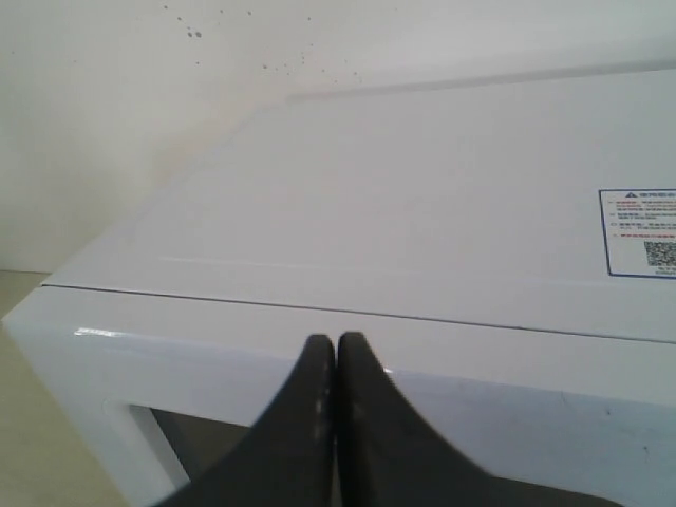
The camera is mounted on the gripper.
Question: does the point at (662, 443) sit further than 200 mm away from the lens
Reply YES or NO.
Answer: NO

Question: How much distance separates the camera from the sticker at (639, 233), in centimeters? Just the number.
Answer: 21.1

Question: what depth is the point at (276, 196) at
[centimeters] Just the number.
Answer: 31.5

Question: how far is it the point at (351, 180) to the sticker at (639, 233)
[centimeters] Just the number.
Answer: 15.6

